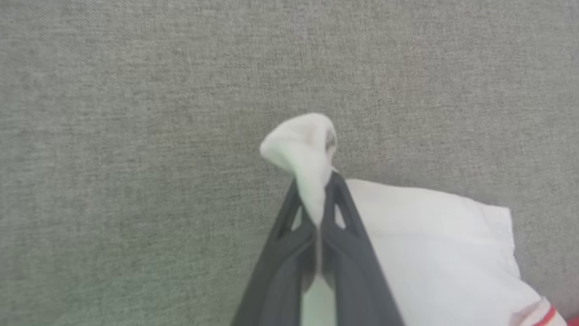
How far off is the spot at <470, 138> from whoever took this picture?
The estimated depth of the spot at <470, 138> from the camera is 17.1 cm.
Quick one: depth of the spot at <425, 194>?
From where the picture was taken, the spot at <425, 194> is about 16.2 cm away.
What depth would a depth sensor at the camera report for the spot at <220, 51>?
The image puts the spot at <220, 51> at a depth of 15.3 cm.
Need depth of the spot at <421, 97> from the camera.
The camera is separated from the spot at <421, 97> by 16.8 cm.
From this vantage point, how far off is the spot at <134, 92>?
Looking through the camera, the spot at <134, 92> is about 14.5 cm away.
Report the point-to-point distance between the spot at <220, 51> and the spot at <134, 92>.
In the real scene, the spot at <220, 51> and the spot at <134, 92> are separated by 3.7 cm, point to point.
